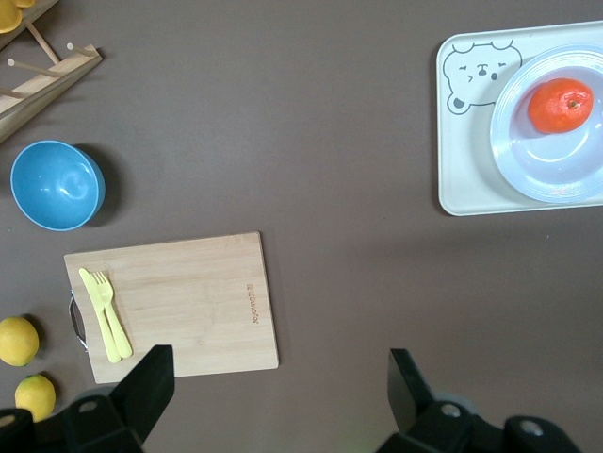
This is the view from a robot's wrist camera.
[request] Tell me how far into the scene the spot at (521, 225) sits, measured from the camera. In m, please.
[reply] approximately 0.581 meters
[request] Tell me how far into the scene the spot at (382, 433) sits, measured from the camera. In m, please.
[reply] approximately 0.657 meters
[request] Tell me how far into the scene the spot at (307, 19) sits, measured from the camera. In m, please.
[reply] approximately 0.537 meters
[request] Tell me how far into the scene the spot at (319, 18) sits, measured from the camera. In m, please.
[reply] approximately 0.537 meters
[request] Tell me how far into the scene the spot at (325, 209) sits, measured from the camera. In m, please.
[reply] approximately 0.588 meters
